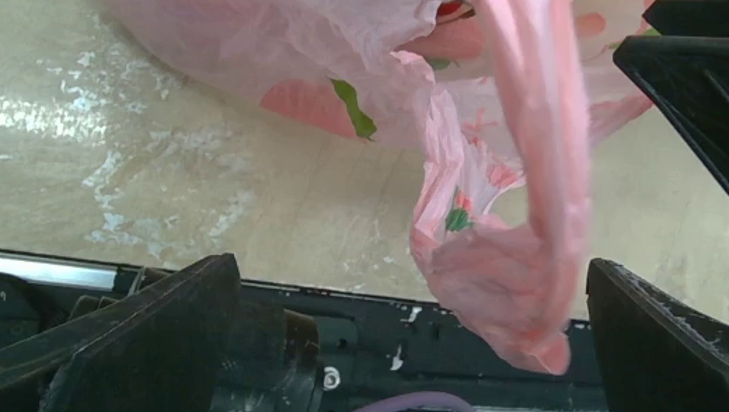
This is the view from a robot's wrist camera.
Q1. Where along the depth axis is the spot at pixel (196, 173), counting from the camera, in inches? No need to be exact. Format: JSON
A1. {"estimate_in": 13}

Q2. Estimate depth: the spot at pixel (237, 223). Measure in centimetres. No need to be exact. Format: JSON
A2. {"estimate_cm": 35}

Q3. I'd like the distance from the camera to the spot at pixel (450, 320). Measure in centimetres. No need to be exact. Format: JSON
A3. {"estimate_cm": 39}

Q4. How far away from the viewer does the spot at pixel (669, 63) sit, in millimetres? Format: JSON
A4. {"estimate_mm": 221}

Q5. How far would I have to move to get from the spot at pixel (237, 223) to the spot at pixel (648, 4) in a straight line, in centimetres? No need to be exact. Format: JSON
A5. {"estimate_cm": 25}

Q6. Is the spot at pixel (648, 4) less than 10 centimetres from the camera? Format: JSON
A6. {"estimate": false}

